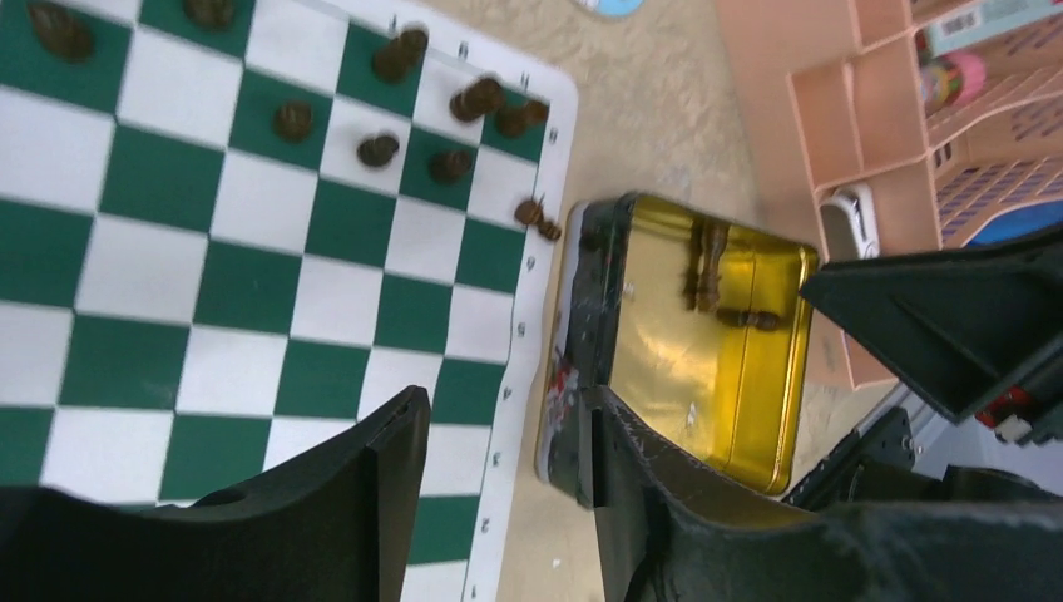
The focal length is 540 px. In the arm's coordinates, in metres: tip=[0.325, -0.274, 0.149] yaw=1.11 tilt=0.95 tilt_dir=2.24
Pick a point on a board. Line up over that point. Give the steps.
Board: at (248, 281)
Where the gripper would land: (379, 356)
Error right in the image ≈ -0.057 m
Error up in the image ≈ 0.035 m
Image right, in the arm's axes = (cos(yaw), sin(yaw)) = (cos(1.11), sin(1.11)) = (0.445, 0.896)
Image up, in the arm's axes = (-sin(yaw), cos(yaw)) = (-0.896, 0.445)
Move = error right × image right + error up × image up = -0.057 × (0.445, 0.896) + 0.035 × (-0.896, 0.445) = (-0.057, -0.035) m
Target = tip + move = (0.325, -0.274) + (-0.057, -0.035) = (0.268, -0.309) m
Distance to move = √((-0.057)² + (-0.035)²) = 0.067 m
Already lined up (within 0.02 m)? 0.067 ≥ 0.02, so no
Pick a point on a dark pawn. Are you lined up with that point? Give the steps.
Dark pawn: at (293, 118)
Where the gripper would land: (379, 356)
Error right in the image ≈ -0.042 m
Error up in the image ≈ 0.101 m
Image right, in the arm's axes = (cos(yaw), sin(yaw)) = (cos(1.11), sin(1.11)) = (0.445, 0.896)
Image up, in the arm's axes = (-sin(yaw), cos(yaw)) = (-0.896, 0.445)
Move = error right × image right + error up × image up = -0.042 × (0.445, 0.896) + 0.101 × (-0.896, 0.445) = (-0.109, 0.007) m
Target = tip + move = (0.325, -0.274) + (-0.109, 0.007) = (0.216, -0.267) m
Distance to move = √((-0.109)² + 0.007²) = 0.109 m
Lined up (within 0.02 m)? 0.109 ≥ 0.02, so no
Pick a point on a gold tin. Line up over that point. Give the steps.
Gold tin: at (658, 337)
Where the gripper would land: (379, 356)
Error right in the image ≈ 0.183 m
Error up in the image ≈ 0.005 m
Image right, in the arm's axes = (cos(yaw), sin(yaw)) = (cos(1.11), sin(1.11)) = (0.445, 0.896)
Image up, in the arm's axes = (-sin(yaw), cos(yaw)) = (-0.896, 0.445)
Move = error right × image right + error up × image up = 0.183 × (0.445, 0.896) + 0.005 × (-0.896, 0.445) = (0.077, 0.166) m
Target = tip + move = (0.325, -0.274) + (0.077, 0.166) = (0.402, -0.108) m
Distance to move = √(0.077² + 0.166²) = 0.183 m
Already lined up (within 0.02 m)? 0.183 ≥ 0.02, so no
